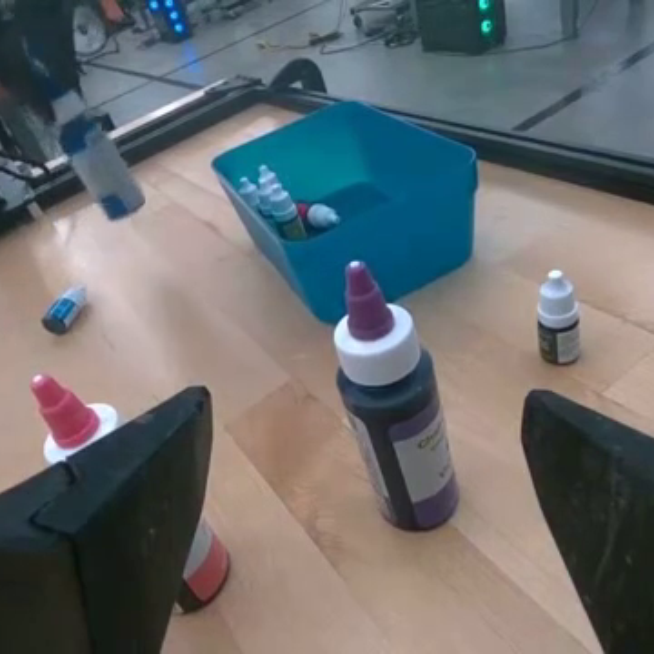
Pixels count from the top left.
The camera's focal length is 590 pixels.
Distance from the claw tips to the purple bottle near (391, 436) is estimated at 96 mm.
